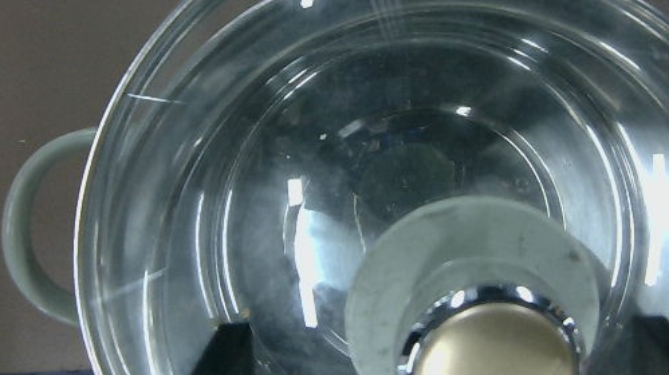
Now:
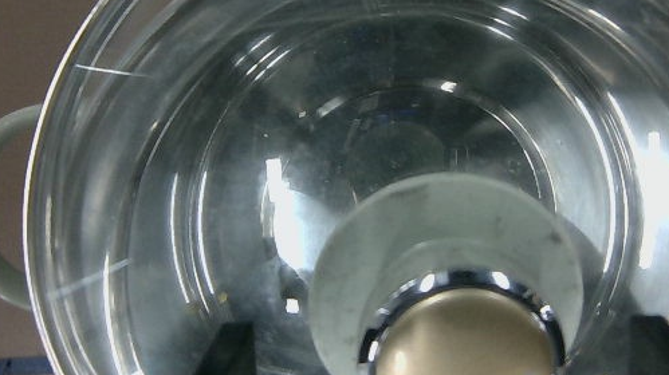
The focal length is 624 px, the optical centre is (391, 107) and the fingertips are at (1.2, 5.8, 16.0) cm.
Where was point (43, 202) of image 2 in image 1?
[92, 221]
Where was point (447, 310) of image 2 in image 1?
[478, 323]
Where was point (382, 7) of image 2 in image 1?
[400, 36]
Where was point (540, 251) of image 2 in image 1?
[560, 268]
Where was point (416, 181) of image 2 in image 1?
[446, 203]
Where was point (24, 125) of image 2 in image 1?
[68, 149]
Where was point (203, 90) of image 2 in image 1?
[236, 115]
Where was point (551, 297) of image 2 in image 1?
[572, 311]
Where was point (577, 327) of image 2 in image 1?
[593, 339]
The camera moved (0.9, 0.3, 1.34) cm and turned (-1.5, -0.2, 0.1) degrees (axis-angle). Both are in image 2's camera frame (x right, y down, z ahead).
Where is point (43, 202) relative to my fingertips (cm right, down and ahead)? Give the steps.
Match in image 1: (92, 221)
Lens distortion: small
With the camera's turn undone = (92, 221) rotated by (1.5, 0.2, -0.1) degrees = (96, 205)
Parallax in x = 96 - 43 = 53 px
Pixels from centre = 96 - 391 = -295 px
Depth = (focal length · move right - pixels from centre · move ahead) / parallax = (624 · 0.9 - (-295) · 1.34) / 53 = (561.6 - (-395.3)) / 53 = 956.9 / 53 = 18.1 cm
Right of the camera = (x - centre x) · depth / focal length = (43 - 391) · 18.1 / 624 = -10.1 cm
Down from the camera = (y - centre y) · depth / focal length = (202 - 107) · 18.1 / 624 = 2.8 cm
From the fingertips = (right, down, depth) - fingertips = (-10.1, 2.8, 18.1) - (1.2, 5.8, 16.0) = (-11.3, -3.0, 2.1) cm
Would closing now pinch that exact spot? no
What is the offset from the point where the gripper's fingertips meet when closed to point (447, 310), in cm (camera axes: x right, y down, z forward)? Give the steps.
Match in image 1: (478, 323)
Lens distortion: small
With the camera's turn undone = (478, 323) rotated by (1.5, 0.2, -0.1) degrees = (480, 305)
Parallax in x = 480 - 447 = 33 px
Pixels from centre = 480 - 391 = 89 px
Depth = (focal length · move right - pixels from centre · move ahead) / parallax = (624 · 0.9 - 89 · 1.34) / 33 = (561.6 - 119.26) / 33 = 442.34 / 33 = 13.4 cm
Right of the camera = (x - centre x) · depth / focal length = (447 - 391) · 13.4 / 624 = 1.2 cm
Down from the camera = (y - centre y) · depth / focal length = (310 - 107) · 13.4 / 624 = 4.4 cm
From the fingertips = (right, down, depth) - fingertips = (1.2, 4.4, 13.4) - (1.2, 5.8, 16.0) = (0.0, -1.4, -2.6) cm
Would closing now pinch that exact spot? maybe
